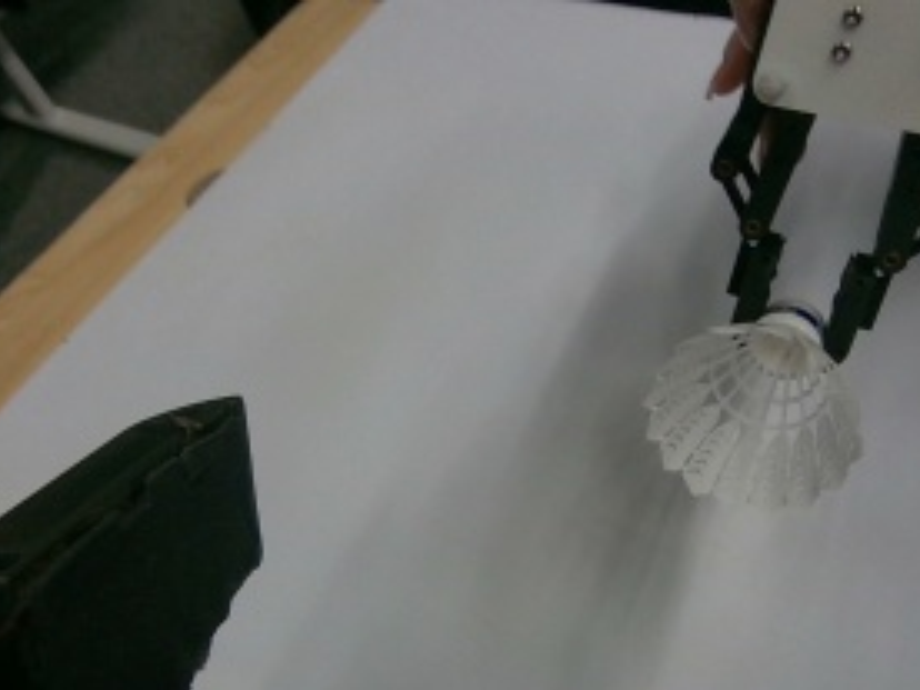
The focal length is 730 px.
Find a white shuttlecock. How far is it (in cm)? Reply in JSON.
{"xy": [751, 405], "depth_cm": 25.0}
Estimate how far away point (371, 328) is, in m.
0.39
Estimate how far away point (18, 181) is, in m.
1.66
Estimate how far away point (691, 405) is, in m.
0.25
